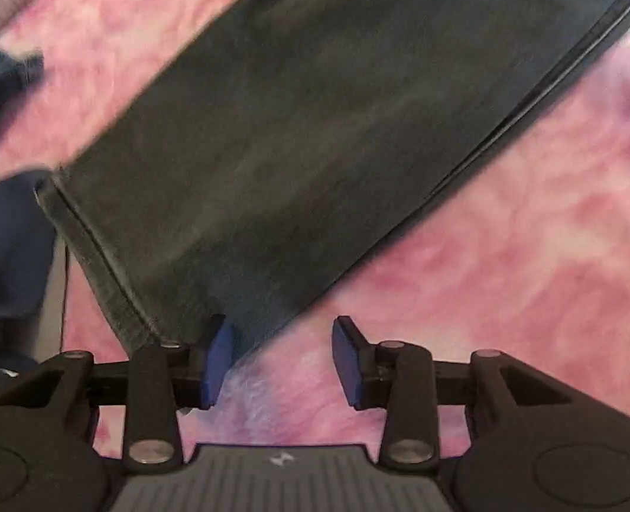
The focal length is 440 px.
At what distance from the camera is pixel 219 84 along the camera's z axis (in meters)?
0.228

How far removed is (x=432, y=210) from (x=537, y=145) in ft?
0.204

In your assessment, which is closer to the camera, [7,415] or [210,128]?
[7,415]

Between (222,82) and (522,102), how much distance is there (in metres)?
0.160

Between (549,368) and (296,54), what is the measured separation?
19.6 cm

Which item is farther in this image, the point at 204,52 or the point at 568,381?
the point at 204,52

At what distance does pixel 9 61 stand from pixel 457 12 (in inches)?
13.79

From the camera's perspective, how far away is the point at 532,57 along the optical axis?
0.616ft

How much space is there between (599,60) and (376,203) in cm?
15.2

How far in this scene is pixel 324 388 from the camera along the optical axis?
183mm

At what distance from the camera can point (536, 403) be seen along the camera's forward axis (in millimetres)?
83

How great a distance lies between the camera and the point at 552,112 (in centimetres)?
18.6

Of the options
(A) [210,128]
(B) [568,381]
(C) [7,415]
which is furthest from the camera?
(A) [210,128]

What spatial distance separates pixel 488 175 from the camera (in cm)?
18.9

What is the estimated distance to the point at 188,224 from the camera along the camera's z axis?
0.681ft

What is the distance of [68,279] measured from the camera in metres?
0.227

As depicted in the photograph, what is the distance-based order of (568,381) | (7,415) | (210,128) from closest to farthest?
(7,415) < (568,381) < (210,128)

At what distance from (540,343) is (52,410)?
6.83 inches

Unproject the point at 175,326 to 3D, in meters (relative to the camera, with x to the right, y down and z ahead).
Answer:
(-0.064, 0.033, 0.194)

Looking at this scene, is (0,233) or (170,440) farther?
(0,233)

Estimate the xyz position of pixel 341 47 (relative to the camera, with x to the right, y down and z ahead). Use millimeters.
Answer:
(15, -108, 211)

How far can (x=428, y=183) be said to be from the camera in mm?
190

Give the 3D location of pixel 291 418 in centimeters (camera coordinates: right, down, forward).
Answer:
(-1.0, 7.1, 18.3)
